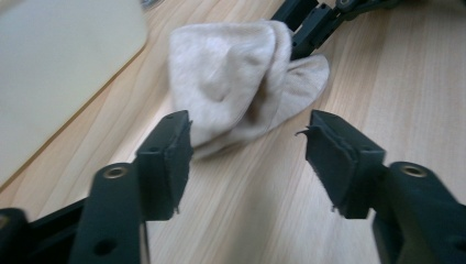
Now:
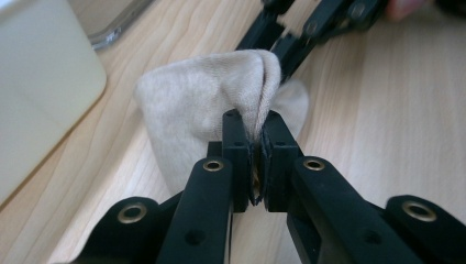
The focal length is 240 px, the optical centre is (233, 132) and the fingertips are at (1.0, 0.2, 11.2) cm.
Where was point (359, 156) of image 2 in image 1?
[373, 119]
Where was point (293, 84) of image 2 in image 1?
[317, 57]
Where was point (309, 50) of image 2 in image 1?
[339, 23]
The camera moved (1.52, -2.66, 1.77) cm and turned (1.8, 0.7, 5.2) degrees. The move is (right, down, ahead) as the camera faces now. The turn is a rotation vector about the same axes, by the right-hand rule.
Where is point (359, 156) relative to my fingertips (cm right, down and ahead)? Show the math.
Same point in image 1: (373, 119)
Lens distortion: small
Without the rotation = (373, 119) rotated by (-1.8, -0.7, -5.2) degrees = (367, 114)
Disparity in y = 114 − 156 = -42 px
Pixels from centre = 114 − 132 = -18 px
Depth = (focal length × move down − pixels from centre × move ahead) / disparity = (240 × (-2.66) − (-18) × 1.77) / (-42) = (-638.4 − (-31.86)) / (-42) = -606.54 / (-42) = 14.4 cm
Right of the camera ≈ 7.7 cm
Down from the camera ≈ 1.5 cm
Offset = (right, down, depth) − fingertips = (7.7, 1.5, 14.4) − (1.0, 0.2, 11.2) = (6.7, 1.3, 3.2) cm
Between the fingers? no
